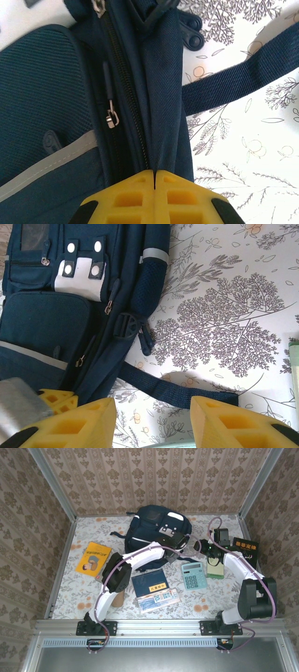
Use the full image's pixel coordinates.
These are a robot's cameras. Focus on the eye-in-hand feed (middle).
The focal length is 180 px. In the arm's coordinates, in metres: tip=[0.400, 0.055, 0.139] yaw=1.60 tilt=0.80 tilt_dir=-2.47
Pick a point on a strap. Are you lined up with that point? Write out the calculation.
Strap: at (177, 392)
Spot straight below the gripper: (213, 384)
Offset right in the image: about -0.039 m
Offset up in the image: about -0.009 m
Image right, in the arm's axes = (cos(yaw), sin(yaw)) = (cos(1.60), sin(1.60)) = (-0.029, 1.000)
Image up, in the arm's axes = (-sin(yaw), cos(yaw)) = (-1.000, -0.029)
Move = offset right * image right + offset up * image up = -0.039 * (-0.029, 1.000) + (-0.009) * (-1.000, -0.029) = (0.010, -0.039) m
Goal = tip + move = (0.400, 0.055) + (0.010, -0.039) = (0.410, 0.016) m
Distance to move = sqrt(0.010^2 + (-0.039)^2) = 0.040 m
Lined up (within 0.02 m)? 0.040 >= 0.02, so no
